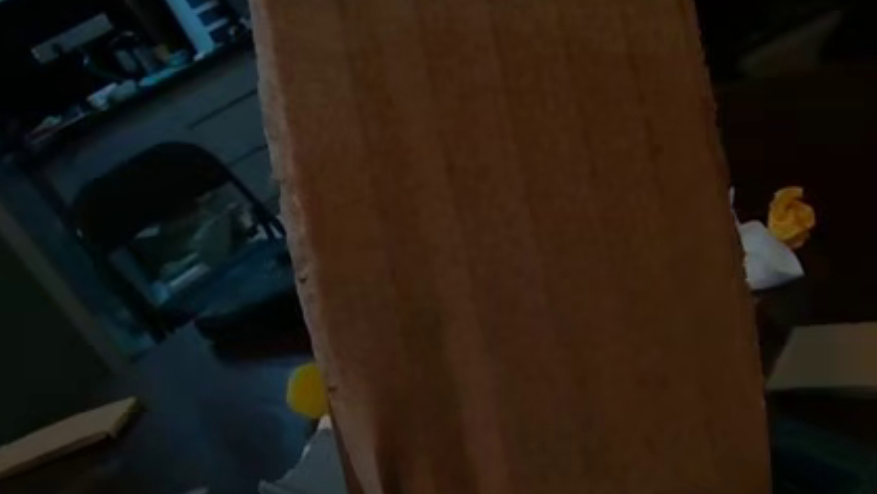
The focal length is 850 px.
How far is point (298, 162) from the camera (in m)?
0.071
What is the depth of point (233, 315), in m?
0.616
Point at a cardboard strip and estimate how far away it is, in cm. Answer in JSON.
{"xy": [507, 356], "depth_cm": 7.4}
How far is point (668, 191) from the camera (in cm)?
7.6
